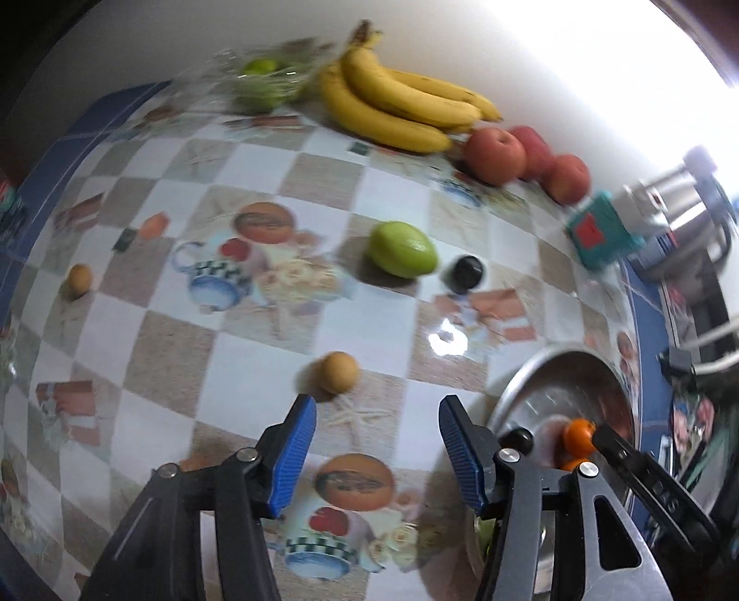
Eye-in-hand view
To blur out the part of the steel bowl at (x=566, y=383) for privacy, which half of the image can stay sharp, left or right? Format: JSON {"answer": "left"}
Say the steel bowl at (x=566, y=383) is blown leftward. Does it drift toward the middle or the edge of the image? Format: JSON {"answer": "the middle"}
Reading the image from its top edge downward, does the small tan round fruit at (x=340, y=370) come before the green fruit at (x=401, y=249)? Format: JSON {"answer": "no"}
